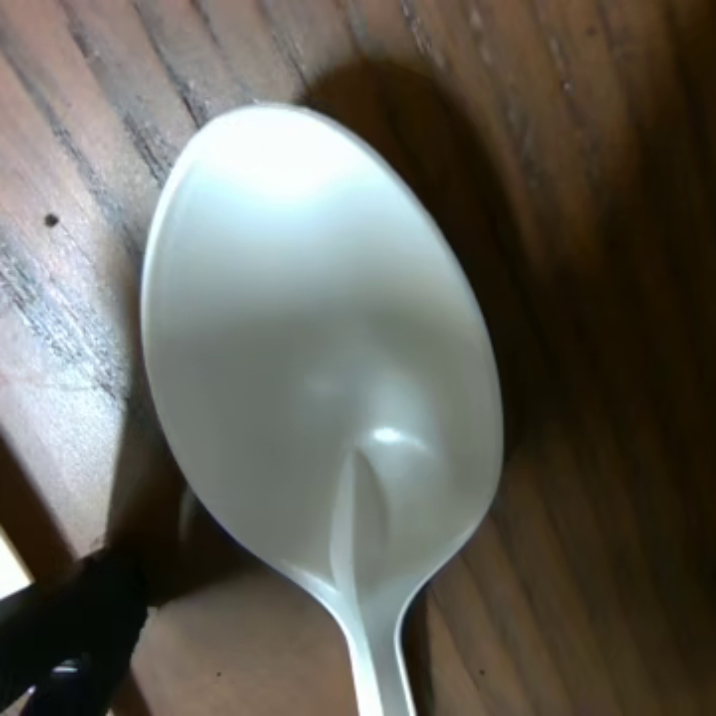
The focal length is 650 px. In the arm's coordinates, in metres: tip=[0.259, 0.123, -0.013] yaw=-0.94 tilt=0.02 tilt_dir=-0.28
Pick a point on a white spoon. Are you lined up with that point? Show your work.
White spoon: at (319, 355)
Spot straight below the gripper: (430, 582)
Offset right in the picture: about -0.013 m
Offset up in the picture: about 0.039 m
Picture right, in the arm's axes = (cos(yaw), sin(yaw)) = (cos(-0.94), sin(-0.94)) = (0.590, -0.808)
Picture up, in the arm's axes = (-sin(yaw), cos(yaw)) = (0.808, 0.590)
Move = offset right * picture right + offset up * picture up = -0.013 * (0.590, -0.808) + 0.039 * (0.808, 0.590) = (0.024, 0.034) m
Target = tip + move = (0.259, 0.123) + (0.024, 0.034) = (0.283, 0.157) m
Length of the move = sqrt(0.024^2 + 0.034^2) = 0.042 m
Lined up (within 0.02 m)? 0.042 >= 0.02, so no
